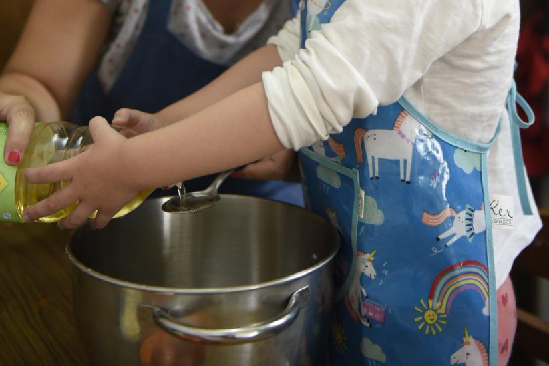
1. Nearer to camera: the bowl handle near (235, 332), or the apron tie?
The bowl handle
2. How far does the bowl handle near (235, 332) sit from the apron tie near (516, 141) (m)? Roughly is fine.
About 0.40 meters
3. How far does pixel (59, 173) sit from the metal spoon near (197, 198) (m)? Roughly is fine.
About 0.15 meters
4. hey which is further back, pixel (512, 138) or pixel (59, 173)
Pixel (512, 138)
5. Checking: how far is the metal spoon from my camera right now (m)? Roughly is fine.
About 0.81 meters
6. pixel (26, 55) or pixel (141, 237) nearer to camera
Pixel (141, 237)
